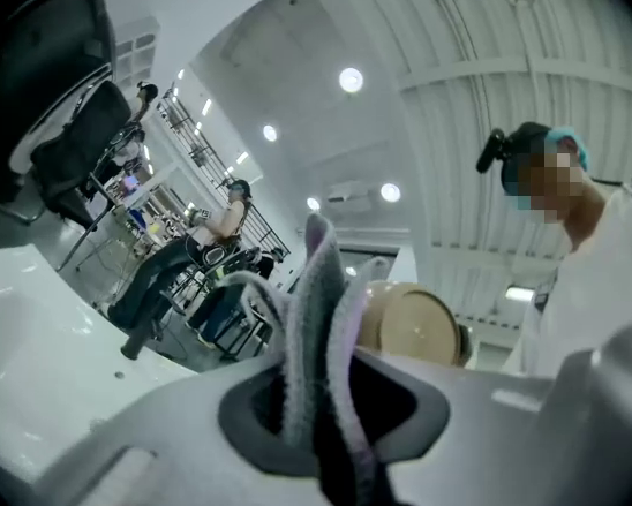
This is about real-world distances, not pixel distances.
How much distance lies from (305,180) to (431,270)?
593.7 cm

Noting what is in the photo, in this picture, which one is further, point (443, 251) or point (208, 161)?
point (208, 161)

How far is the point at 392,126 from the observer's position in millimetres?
1248

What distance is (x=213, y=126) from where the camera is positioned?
217.52 inches

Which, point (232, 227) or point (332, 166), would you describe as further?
point (332, 166)

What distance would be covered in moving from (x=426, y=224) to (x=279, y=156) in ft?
21.300

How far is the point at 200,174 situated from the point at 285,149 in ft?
10.526

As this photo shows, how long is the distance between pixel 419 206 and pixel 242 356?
3.508 metres

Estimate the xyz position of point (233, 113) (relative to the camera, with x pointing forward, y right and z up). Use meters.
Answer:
(5.469, -3.238, 5.428)

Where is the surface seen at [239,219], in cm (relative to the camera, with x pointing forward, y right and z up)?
(128.6, -59.2, 26.1)

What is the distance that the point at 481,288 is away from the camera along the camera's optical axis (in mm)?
2051

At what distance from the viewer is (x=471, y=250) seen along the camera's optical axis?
1.792 metres

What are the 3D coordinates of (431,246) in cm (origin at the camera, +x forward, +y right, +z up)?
(219.7, 165.0, 11.3)

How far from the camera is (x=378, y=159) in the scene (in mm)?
4592

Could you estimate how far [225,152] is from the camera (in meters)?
6.007

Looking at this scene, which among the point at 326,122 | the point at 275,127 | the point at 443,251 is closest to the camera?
the point at 443,251

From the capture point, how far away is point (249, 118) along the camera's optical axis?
5.560 metres

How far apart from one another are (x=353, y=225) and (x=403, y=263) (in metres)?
2.881

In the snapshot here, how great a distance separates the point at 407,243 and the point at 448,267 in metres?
2.929

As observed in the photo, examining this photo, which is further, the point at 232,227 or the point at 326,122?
the point at 326,122

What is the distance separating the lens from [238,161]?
253.64 inches

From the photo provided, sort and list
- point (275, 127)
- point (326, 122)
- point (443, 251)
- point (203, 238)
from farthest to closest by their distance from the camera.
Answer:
point (275, 127), point (326, 122), point (443, 251), point (203, 238)

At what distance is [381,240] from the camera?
5687 millimetres
